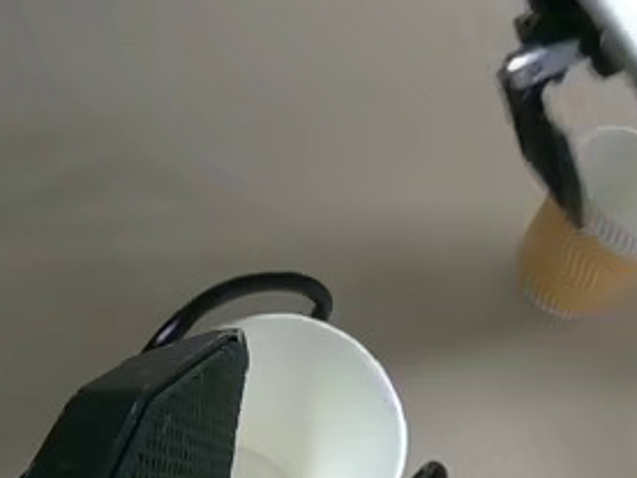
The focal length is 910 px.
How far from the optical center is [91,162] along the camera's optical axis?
429mm

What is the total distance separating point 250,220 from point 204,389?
346 mm

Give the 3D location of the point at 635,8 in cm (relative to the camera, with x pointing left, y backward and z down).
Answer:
(-9.3, -26.0, -6.8)

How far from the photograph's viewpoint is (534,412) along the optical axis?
419 mm

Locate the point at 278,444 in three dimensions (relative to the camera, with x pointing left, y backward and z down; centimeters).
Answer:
(1.4, -34.1, 7.6)

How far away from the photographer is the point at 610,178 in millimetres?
429

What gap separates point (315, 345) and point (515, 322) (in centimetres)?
17.5

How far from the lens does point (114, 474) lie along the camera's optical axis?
2.83 inches

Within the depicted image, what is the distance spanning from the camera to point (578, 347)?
447 mm

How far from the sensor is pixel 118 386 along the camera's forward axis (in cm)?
8.4

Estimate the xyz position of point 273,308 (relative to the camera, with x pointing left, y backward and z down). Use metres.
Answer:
(0.019, -0.414, 0.031)

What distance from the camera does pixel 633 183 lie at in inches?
16.91

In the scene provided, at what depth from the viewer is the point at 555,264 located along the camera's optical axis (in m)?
0.443

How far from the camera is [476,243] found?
0.467 metres
